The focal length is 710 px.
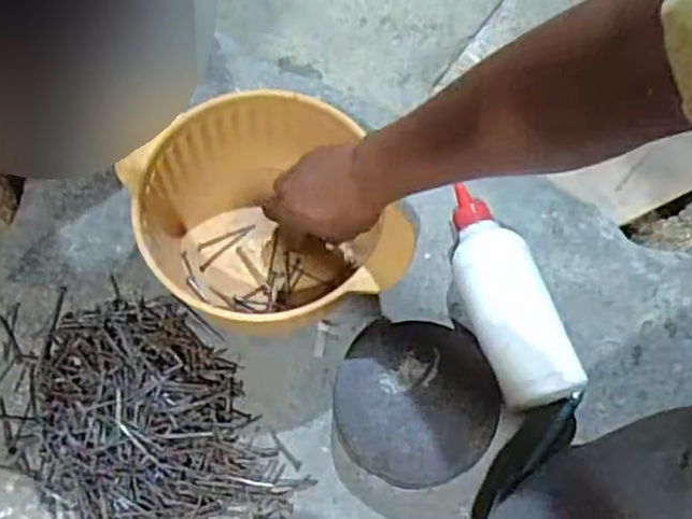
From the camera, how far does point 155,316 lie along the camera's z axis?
0.647m

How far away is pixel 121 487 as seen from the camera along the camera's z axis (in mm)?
572

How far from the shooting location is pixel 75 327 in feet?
2.089

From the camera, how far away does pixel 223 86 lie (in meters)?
0.774

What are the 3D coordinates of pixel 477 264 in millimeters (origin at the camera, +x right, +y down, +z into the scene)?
(113, 4, 615)

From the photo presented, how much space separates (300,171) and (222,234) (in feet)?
0.413

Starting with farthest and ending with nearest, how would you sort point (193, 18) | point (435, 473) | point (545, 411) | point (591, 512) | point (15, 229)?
point (193, 18) > point (15, 229) > point (545, 411) > point (435, 473) > point (591, 512)

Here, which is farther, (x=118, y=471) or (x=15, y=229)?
(x=15, y=229)

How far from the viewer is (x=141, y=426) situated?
58.1 cm

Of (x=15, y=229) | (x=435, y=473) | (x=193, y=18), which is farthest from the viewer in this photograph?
(x=193, y=18)

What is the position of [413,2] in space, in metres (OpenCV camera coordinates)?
(0.111, -0.423, 1.172)

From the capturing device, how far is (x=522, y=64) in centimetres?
40.5

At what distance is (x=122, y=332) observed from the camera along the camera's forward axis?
2.072 ft

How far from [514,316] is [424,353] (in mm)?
81

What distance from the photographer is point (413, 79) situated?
1108mm

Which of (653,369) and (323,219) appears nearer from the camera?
(323,219)

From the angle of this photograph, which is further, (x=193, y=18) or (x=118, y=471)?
(x=193, y=18)

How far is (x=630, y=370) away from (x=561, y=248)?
12.8 cm

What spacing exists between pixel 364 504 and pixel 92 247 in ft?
1.152

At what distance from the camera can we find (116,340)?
0.627 m

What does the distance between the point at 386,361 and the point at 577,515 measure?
203 millimetres

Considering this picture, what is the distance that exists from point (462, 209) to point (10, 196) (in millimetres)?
434

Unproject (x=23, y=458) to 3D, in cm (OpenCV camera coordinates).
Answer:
(-27.7, 17.0, 59.6)
